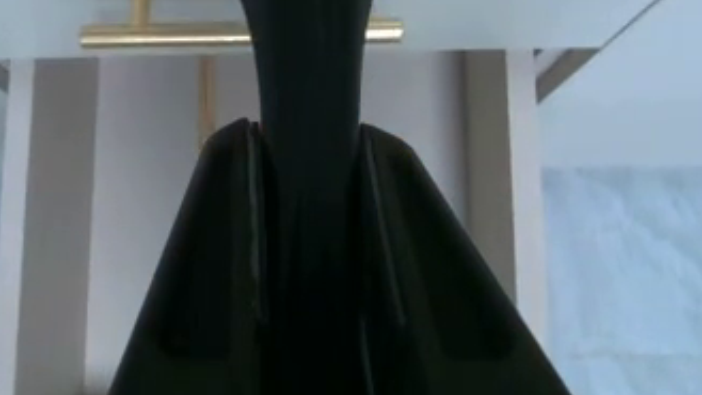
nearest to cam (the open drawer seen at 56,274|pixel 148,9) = pixel 148,9
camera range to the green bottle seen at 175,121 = not visible
